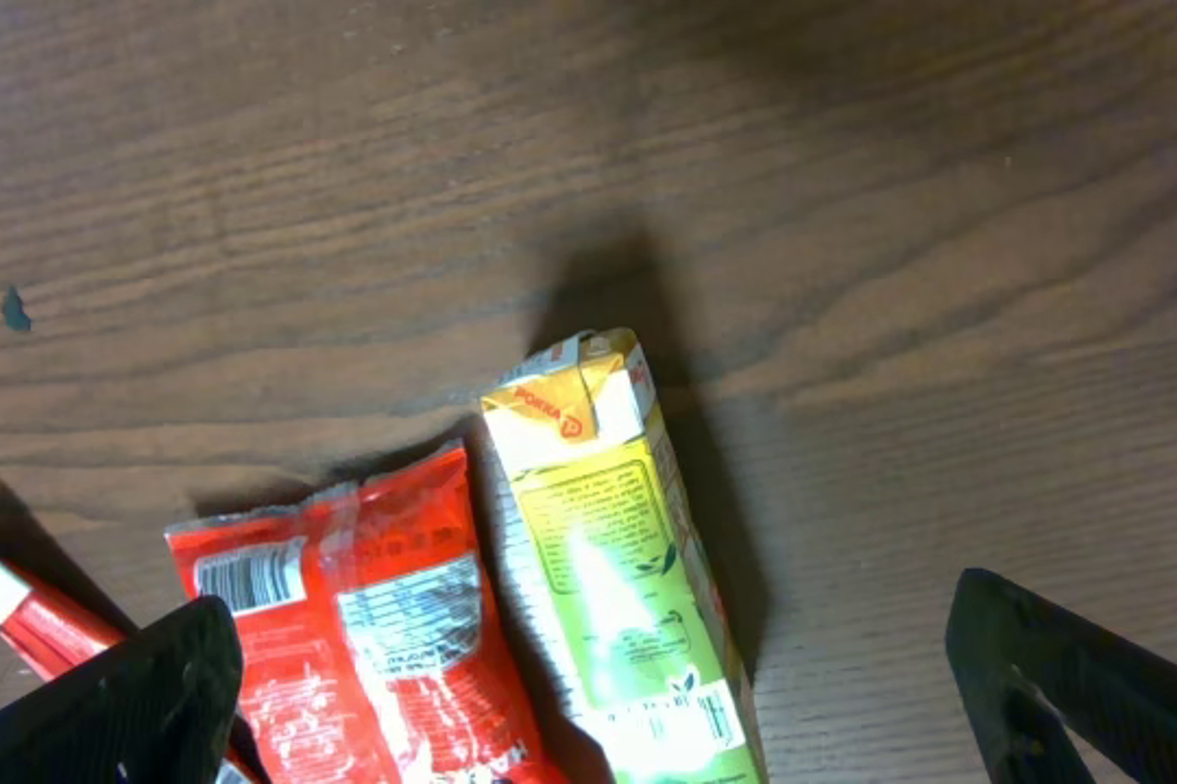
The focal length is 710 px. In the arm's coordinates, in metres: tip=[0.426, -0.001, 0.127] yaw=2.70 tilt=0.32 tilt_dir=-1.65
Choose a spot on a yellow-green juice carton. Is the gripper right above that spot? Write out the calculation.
Yellow-green juice carton: pixel (574, 421)
Going straight down, the gripper lands at: (615, 490)
Gap right in the picture ~ -0.010 m
Gap up in the picture ~ 0.017 m
Picture right, in the arm's axes = (cos(yaw), sin(yaw)) = (cos(2.70), sin(2.70)) = (-0.904, 0.427)
Picture up, in the arm's axes = (-sin(yaw), cos(yaw)) = (-0.427, -0.904)
Move = gap right * picture right + gap up * picture up = -0.010 * (-0.904, 0.427) + 0.017 * (-0.427, -0.904) = (0.002, -0.020) m
Goal = tip + move = (0.426, -0.001) + (0.002, -0.020) = (0.428, -0.021) m
Distance to move = sqrt(0.002**2 + (-0.020)**2) = 0.02010 m
Lined up (within 0.02 m)? 0.02010 >= 0.02, so no
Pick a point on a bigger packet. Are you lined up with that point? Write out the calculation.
Bigger packet: pixel (380, 697)
Going straight down, the gripper lands at: (615, 490)
Gap right in the picture ~ -0.073 m
Gap up in the picture ~ -0.075 m
Picture right, in the arm's axes = (cos(yaw), sin(yaw)) = (cos(2.70), sin(2.70)) = (-0.904, 0.427)
Picture up, in the arm's axes = (-sin(yaw), cos(yaw)) = (-0.427, -0.904)
Move = gap right * picture right + gap up * picture up = -0.073 * (-0.904, 0.427) + (-0.075) * (-0.427, -0.904) = (0.098, 0.037) m
Goal = tip + move = (0.426, -0.001) + (0.098, 0.037) = (0.524, 0.036) m
Distance to move = sqrt(0.098**2 + 0.037**2) = 0.105 m
Lined up (within 0.02 m)? 0.105 >= 0.02, so no
